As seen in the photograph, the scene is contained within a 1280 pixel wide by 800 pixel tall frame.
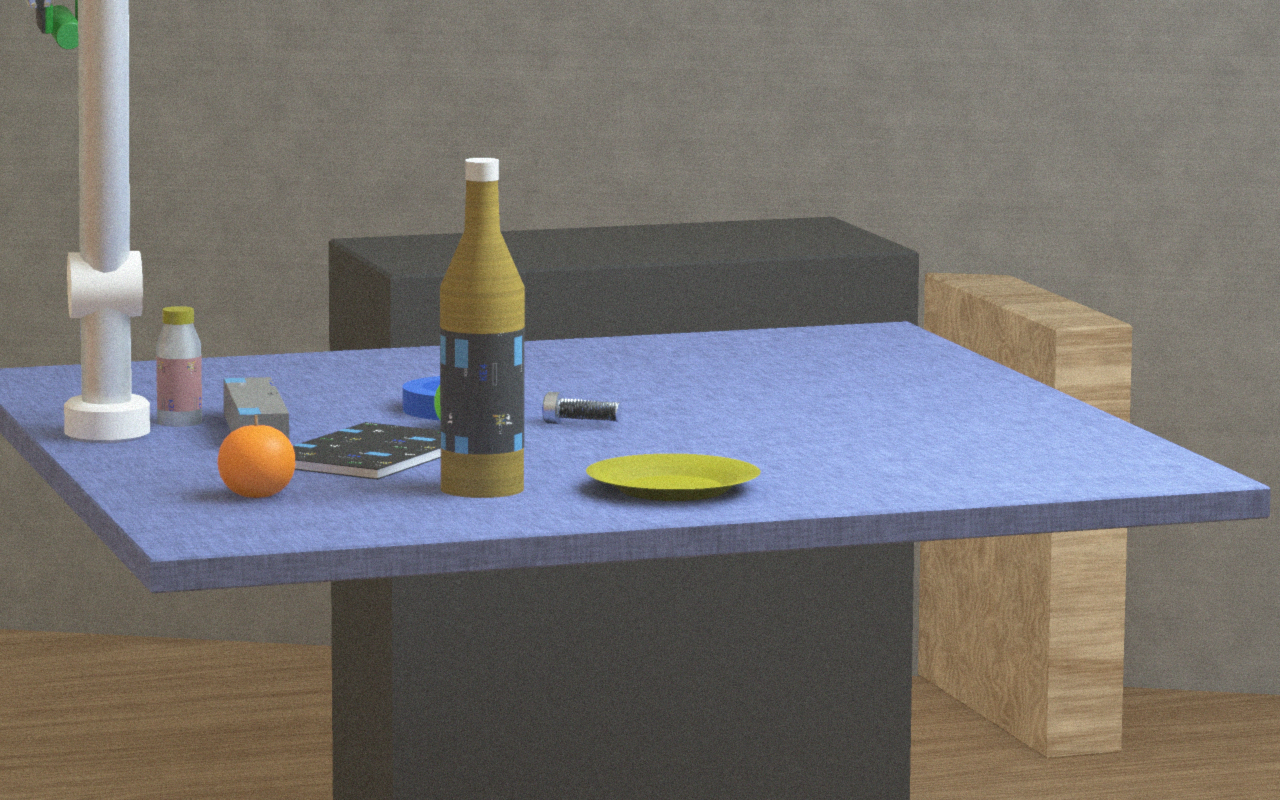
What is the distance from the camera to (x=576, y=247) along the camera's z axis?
577.6cm

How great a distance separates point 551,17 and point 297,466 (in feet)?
9.956

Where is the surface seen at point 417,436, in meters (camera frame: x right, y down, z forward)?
(-0.211, 0.035, 4.343)

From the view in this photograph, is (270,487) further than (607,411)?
No

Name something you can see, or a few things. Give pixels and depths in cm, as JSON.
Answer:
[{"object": "bottle", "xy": [482, 352], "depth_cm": 409.5}, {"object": "box", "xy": [253, 403], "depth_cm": 436.0}]

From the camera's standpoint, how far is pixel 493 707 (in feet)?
18.691

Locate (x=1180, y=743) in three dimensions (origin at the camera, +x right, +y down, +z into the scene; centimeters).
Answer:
(81.2, 51.6, 688.9)

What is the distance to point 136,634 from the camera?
7514mm

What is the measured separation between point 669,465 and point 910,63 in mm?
2972

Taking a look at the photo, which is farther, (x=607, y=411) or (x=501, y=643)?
(x=501, y=643)

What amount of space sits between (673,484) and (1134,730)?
2.921 metres

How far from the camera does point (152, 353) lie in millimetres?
7419

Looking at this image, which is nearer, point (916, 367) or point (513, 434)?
point (513, 434)

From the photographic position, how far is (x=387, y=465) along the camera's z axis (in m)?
4.209

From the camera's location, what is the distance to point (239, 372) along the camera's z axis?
15.473ft

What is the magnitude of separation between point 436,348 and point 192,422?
480 mm

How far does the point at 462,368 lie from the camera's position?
4101 millimetres

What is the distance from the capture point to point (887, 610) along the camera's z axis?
5.839 metres
